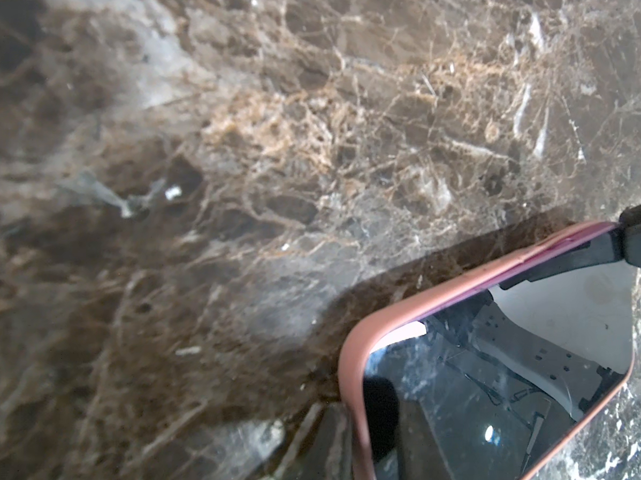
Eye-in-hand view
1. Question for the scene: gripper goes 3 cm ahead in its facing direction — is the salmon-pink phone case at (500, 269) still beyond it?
Yes
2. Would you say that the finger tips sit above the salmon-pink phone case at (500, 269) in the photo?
No
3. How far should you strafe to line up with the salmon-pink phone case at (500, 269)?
4.6 cm to the right
